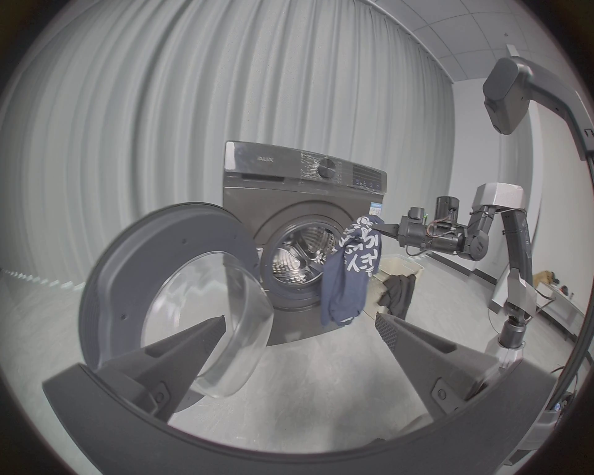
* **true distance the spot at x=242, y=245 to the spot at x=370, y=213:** 19.6 inches.
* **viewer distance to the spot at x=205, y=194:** 32.8 inches.
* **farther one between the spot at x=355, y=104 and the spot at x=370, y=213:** The spot at x=355, y=104.
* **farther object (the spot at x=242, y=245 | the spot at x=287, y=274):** The spot at x=287, y=274.
